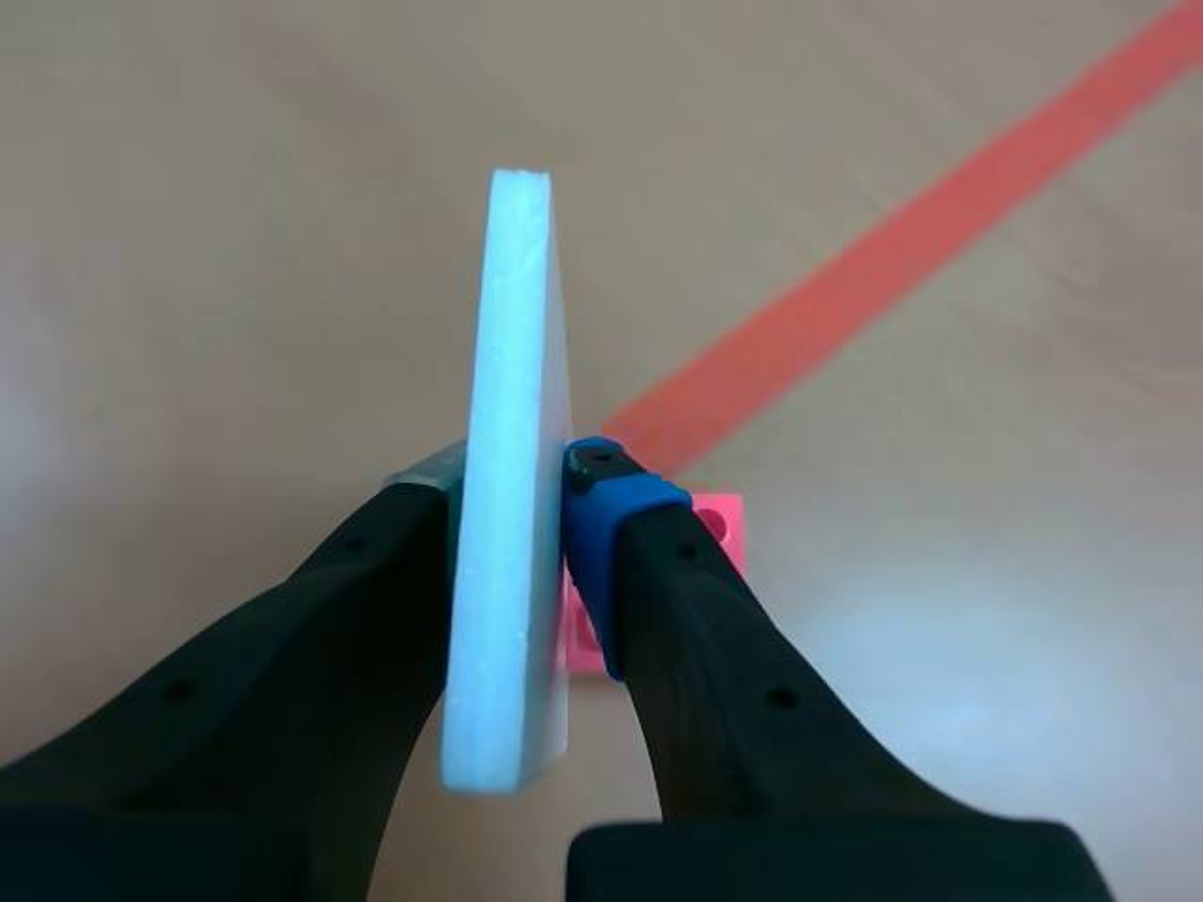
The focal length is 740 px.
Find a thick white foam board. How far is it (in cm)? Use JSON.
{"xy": [508, 690], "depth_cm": 7.2}
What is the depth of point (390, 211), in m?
0.192
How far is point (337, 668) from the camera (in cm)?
7.8
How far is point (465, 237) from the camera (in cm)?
19.1
